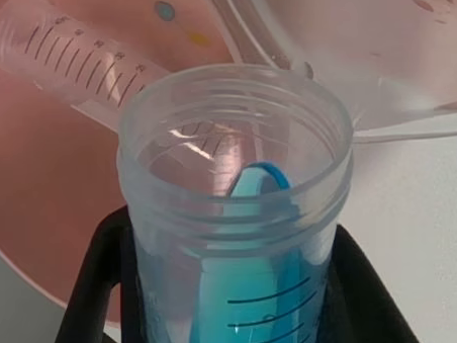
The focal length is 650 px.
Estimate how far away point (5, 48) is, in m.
0.244
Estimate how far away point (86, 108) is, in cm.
24.2
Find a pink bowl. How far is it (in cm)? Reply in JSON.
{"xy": [24, 153], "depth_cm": 28.2}
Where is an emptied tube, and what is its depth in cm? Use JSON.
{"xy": [47, 47], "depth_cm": 23.9}
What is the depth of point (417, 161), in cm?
23.7
